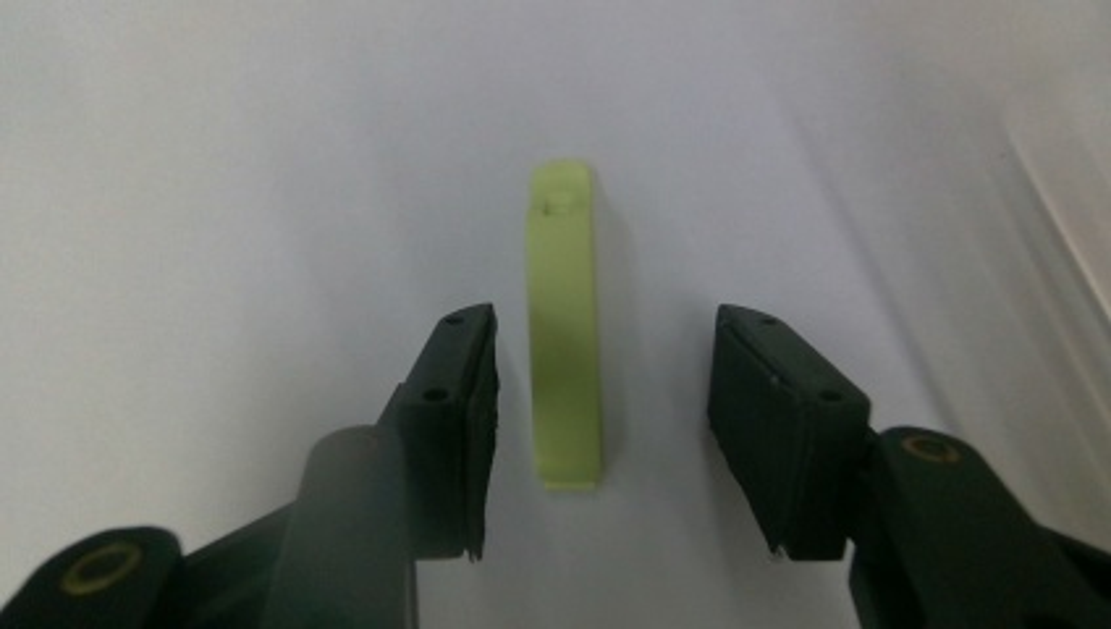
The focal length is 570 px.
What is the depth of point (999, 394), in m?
0.110
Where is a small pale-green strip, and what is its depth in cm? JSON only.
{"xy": [564, 326], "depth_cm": 11.1}
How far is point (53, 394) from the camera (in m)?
0.141
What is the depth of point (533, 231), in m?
0.115
